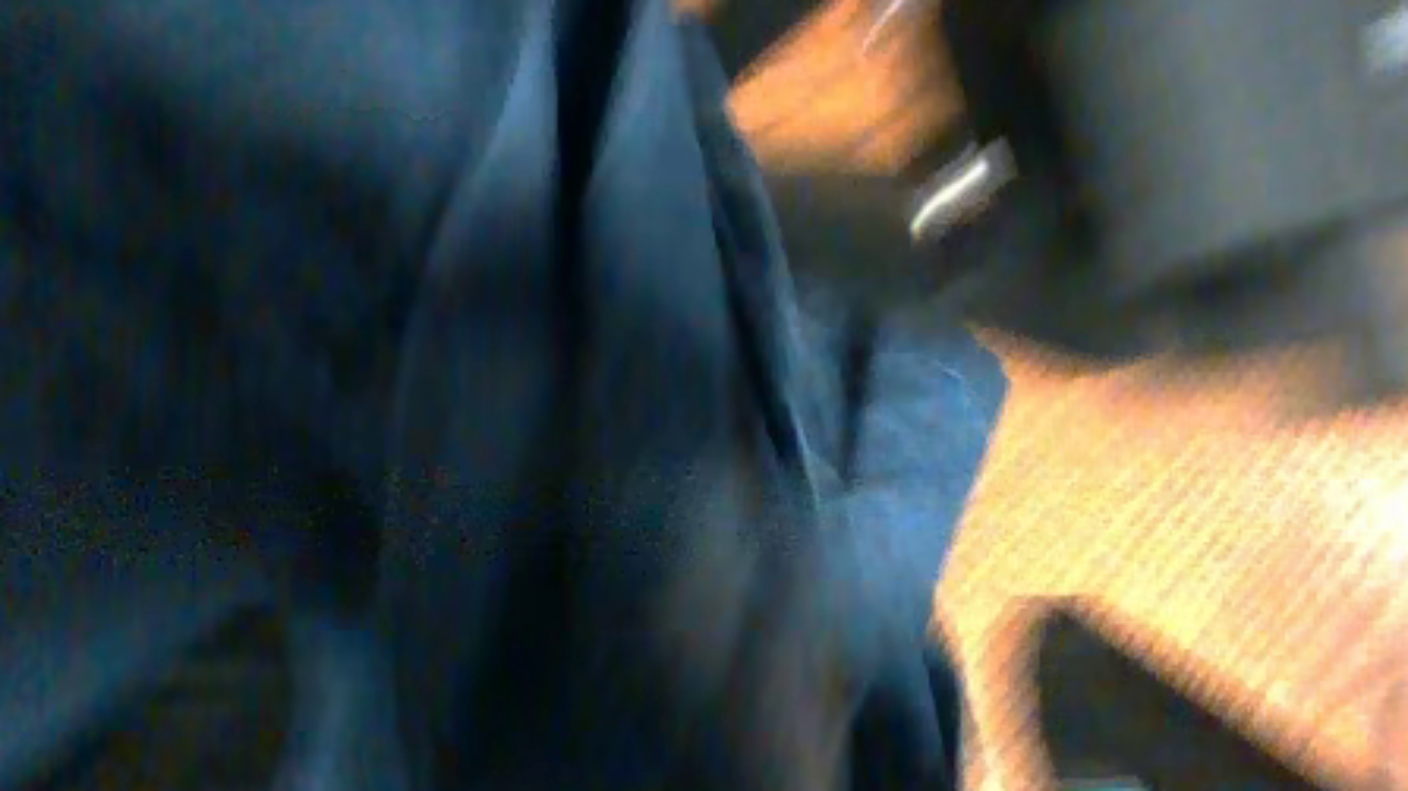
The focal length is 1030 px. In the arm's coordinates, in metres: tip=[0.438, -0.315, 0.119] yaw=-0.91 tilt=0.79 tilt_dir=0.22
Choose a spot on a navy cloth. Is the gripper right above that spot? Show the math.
Navy cloth: pixel (225, 291)
Going straight down, the gripper lands at: (422, 590)
Gap right in the image ≈ -0.043 m
Gap up in the image ≈ 0.056 m
Image right, in the arm's axes = (cos(yaw), sin(yaw)) = (cos(-0.91), sin(-0.91)) = (0.614, -0.790)
Image up, in the arm's axes = (-sin(yaw), cos(yaw)) = (0.790, 0.614)
Move = gap right × image right + gap up × image up = -0.043 × (0.614, -0.790) + 0.056 × (0.790, 0.614) = (0.018, 0.068) m
Goal = tip + move = (0.438, -0.315) + (0.018, 0.068) = (0.456, -0.247) m
Distance to move = √(0.018² + 0.068²) = 0.070 m
Lined up (within 0.02 m)? 0.070 ≥ 0.02, so no
